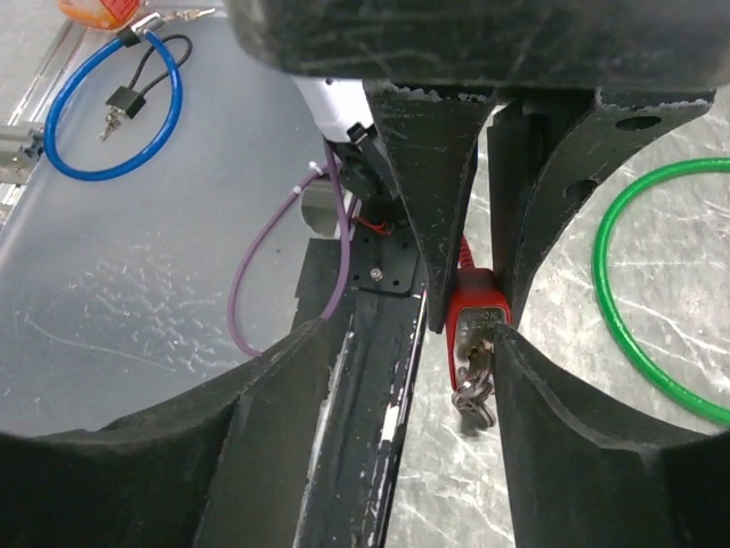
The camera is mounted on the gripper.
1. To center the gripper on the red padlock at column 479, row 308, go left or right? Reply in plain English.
From what I can see, right.
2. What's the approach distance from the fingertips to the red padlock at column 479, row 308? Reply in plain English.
Estimated 0.7 cm.
